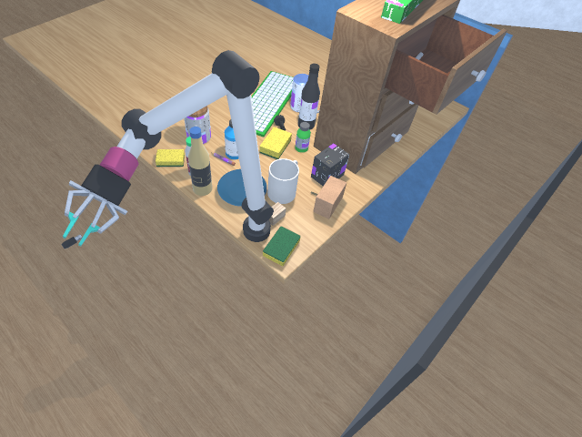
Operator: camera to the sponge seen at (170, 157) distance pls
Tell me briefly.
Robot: Looking through the camera, the sponge seen at (170, 157) is about 1.28 meters away.
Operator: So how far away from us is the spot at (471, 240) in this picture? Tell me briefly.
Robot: The camera sees the spot at (471, 240) at a depth of 2.36 meters.
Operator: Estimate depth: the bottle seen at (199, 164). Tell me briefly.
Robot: Relative to the camera, the bottle seen at (199, 164) sits at a depth of 1.13 meters.
